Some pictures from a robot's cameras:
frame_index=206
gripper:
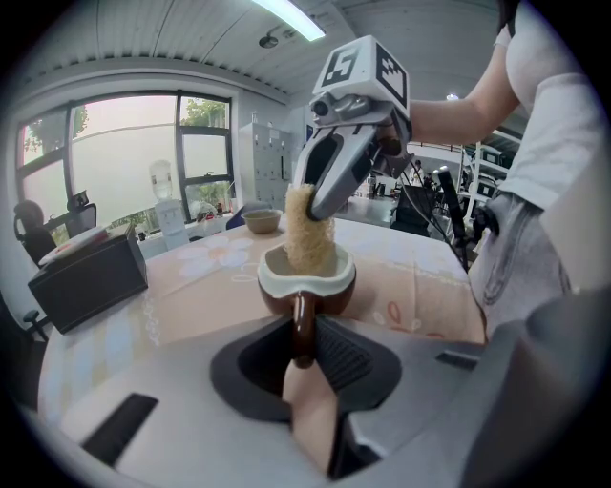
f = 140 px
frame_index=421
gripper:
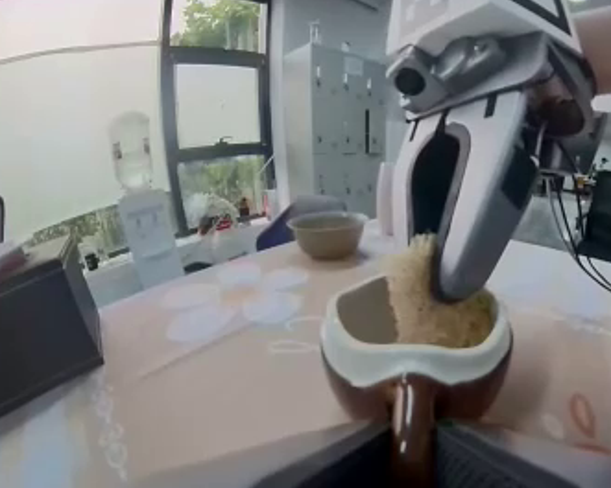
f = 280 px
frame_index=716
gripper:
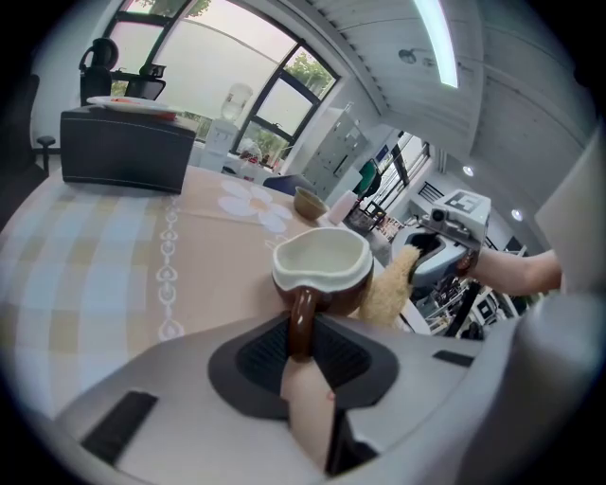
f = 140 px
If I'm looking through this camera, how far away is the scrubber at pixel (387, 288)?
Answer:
12.3cm
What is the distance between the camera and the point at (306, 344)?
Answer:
9.0cm
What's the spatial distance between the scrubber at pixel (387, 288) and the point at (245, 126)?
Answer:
262.5cm
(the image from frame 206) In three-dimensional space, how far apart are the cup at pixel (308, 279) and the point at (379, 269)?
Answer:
17.5cm
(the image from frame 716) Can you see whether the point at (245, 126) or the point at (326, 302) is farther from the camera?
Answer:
the point at (245, 126)
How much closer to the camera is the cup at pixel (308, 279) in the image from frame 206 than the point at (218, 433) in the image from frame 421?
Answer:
3.7cm
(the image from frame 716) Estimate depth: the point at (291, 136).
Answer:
218.9cm
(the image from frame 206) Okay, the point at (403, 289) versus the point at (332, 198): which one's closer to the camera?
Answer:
the point at (332, 198)
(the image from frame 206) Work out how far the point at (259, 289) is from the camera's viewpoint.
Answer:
18.9cm
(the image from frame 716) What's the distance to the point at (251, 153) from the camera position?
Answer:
196.2cm
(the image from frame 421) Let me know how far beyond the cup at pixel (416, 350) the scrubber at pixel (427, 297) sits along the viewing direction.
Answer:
2.3cm
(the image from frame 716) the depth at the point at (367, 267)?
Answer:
11.7cm
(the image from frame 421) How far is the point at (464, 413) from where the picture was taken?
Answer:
9.0cm
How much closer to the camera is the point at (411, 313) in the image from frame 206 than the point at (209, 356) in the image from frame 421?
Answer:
8.1cm
